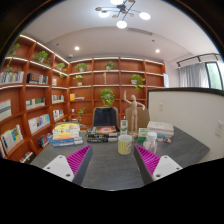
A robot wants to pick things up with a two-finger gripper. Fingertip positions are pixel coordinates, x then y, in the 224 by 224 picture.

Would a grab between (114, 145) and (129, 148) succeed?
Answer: No

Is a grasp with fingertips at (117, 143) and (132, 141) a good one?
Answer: Yes

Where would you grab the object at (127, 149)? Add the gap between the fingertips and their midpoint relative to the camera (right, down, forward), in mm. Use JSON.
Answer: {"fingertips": [[117, 141], [132, 142]], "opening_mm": 90, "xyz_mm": [71, 174, 472]}

